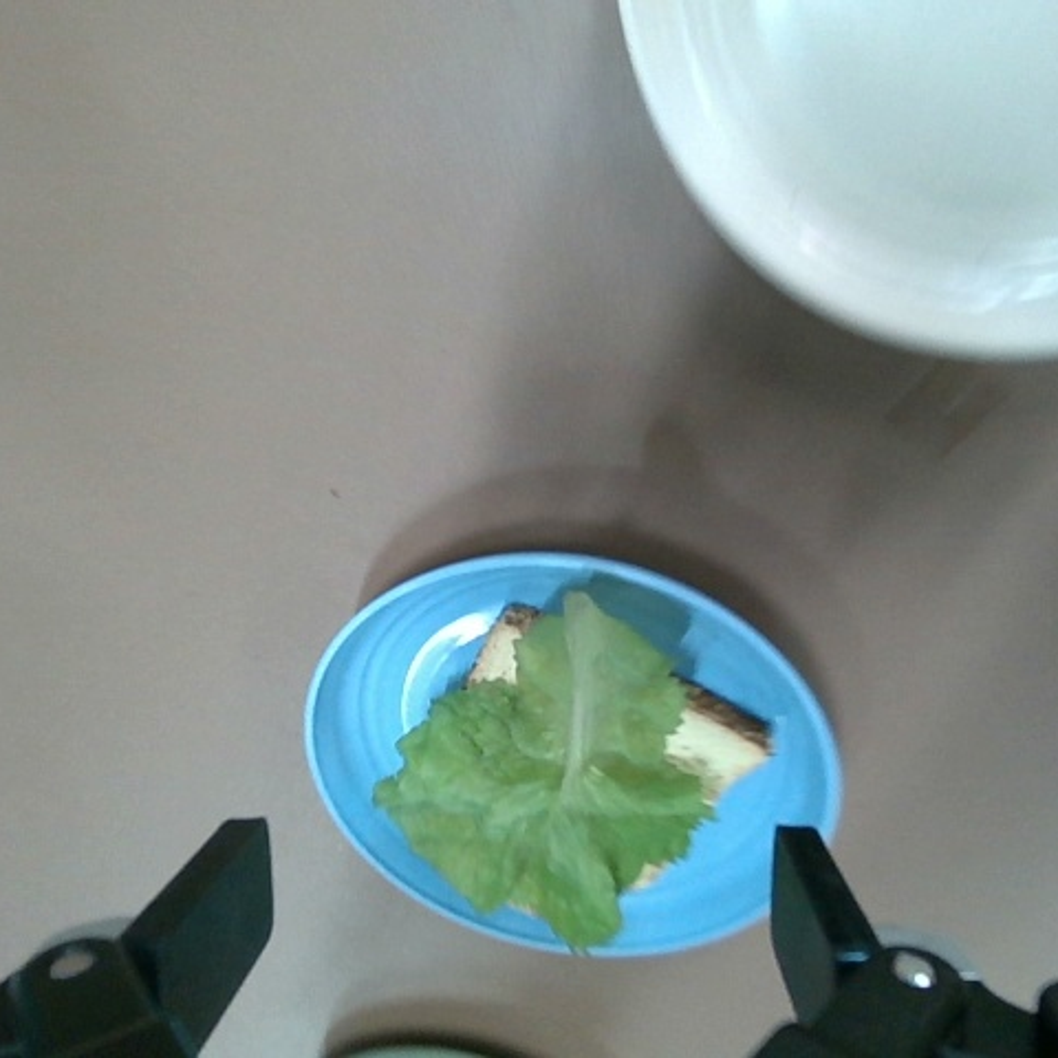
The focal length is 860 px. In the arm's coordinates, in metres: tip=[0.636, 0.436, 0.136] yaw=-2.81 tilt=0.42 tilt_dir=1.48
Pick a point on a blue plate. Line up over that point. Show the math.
Blue plate: pixel (411, 644)
Where the gripper would land: (622, 513)
Gap right in the picture ~ -0.074 m
Gap up in the picture ~ -0.052 m
Picture right, in the arm's axes = (cos(yaw), sin(yaw)) = (cos(-2.81), sin(-2.81)) = (-0.946, -0.326)
Picture up, in the arm's axes = (-sin(yaw), cos(yaw)) = (0.326, -0.946)
Move = gap right * picture right + gap up * picture up = -0.074 * (-0.946, -0.326) + (-0.052) * (0.326, -0.946) = (0.053, 0.073) m
Target = tip + move = (0.636, 0.436) + (0.053, 0.073) = (0.689, 0.509) m
Distance to move = sqrt(0.053**2 + 0.073**2) = 0.090 m
Lined up before moving (within 0.02 m)? 0.090 >= 0.02, so no
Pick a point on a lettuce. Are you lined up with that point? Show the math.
Lettuce: pixel (538, 792)
Where the gripper would land: (622, 513)
Gap right in the picture ~ -0.023 m
Gap up in the picture ~ -0.096 m
Picture right, in the arm's axes = (cos(yaw), sin(yaw)) = (cos(-2.81), sin(-2.81)) = (-0.946, -0.326)
Picture up, in the arm's axes = (-sin(yaw), cos(yaw)) = (0.326, -0.946)
Move = gap right * picture right + gap up * picture up = -0.023 * (-0.946, -0.326) + (-0.096) * (0.326, -0.946) = (-0.010, 0.098) m
Target = tip + move = (0.636, 0.436) + (-0.010, 0.098) = (0.626, 0.534) m
Distance to move = sqrt((-0.010)**2 + 0.098**2) = 0.099 m
Lined up (within 0.02 m)? 0.099 >= 0.02, so no
